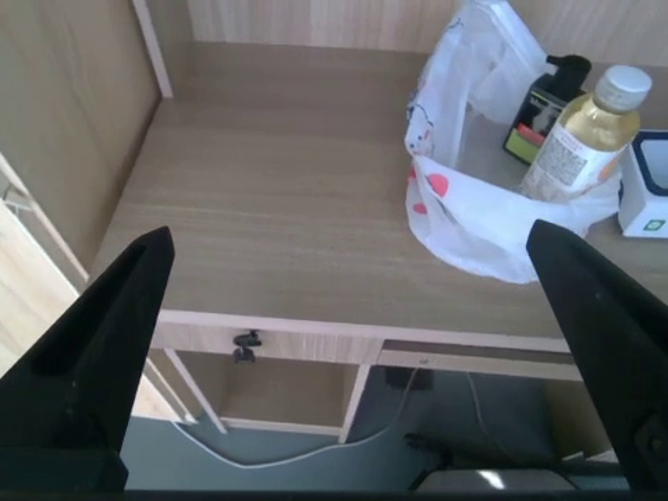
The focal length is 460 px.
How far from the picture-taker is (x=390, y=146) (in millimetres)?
594

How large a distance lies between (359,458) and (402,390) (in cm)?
19.0

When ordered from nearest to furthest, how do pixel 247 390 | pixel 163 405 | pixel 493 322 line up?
pixel 493 322, pixel 163 405, pixel 247 390

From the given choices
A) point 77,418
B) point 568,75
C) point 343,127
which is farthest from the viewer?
point 343,127

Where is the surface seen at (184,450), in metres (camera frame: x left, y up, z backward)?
(0.335, -0.446, -1.009)

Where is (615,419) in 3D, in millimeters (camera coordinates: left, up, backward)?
(-57, -35, -98)

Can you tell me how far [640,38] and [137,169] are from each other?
0.712 m

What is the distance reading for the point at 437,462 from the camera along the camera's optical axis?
1036 millimetres

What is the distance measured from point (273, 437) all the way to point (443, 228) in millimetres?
763

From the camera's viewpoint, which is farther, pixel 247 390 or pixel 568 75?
pixel 247 390

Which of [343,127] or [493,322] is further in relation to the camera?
[343,127]

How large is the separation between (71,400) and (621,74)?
1.549 feet

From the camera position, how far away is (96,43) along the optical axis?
46.8cm

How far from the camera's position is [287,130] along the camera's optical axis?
600 millimetres

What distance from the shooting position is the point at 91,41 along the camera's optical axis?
45.9 centimetres

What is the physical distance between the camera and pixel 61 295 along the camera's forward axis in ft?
1.685

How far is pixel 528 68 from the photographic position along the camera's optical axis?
1.885 ft

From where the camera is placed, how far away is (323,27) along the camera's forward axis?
0.683 meters

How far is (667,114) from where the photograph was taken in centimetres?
66.7

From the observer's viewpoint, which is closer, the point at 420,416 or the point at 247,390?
the point at 247,390

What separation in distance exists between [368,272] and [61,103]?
0.338m

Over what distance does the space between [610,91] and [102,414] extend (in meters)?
0.454

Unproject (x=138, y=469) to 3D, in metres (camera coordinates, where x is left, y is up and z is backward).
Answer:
(0.431, -0.482, -0.987)
